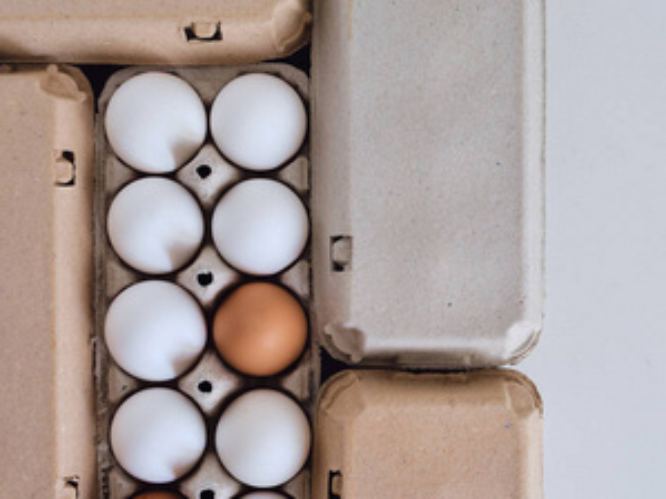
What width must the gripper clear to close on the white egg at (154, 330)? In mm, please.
Around 44 mm.
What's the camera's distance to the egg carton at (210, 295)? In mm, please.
Around 472 mm.
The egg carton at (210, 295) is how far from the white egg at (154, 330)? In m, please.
Around 0.033 m.
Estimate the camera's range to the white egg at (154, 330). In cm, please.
Around 45.2 cm.
